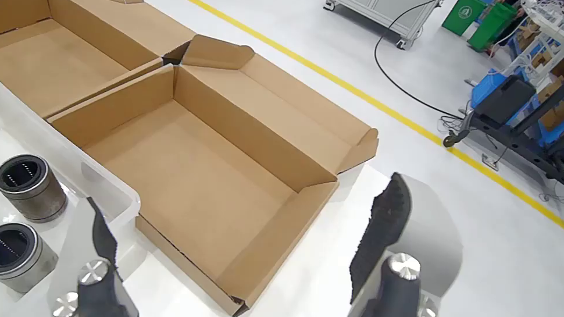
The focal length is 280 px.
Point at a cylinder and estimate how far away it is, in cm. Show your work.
Position in the image: (24, 179)
Endpoints: (7, 160), (59, 215)
Size in pixels = sqrt((59 - 7)^2 + (215 - 160)^2) = 76 px
Physical size: about 8.3 cm
Depth = focal length * physical size / size in pixels = 280 * 8.3 / 76 = 30.6 cm
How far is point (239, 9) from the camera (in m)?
2.246
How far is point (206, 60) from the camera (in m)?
0.511
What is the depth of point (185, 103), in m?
0.491
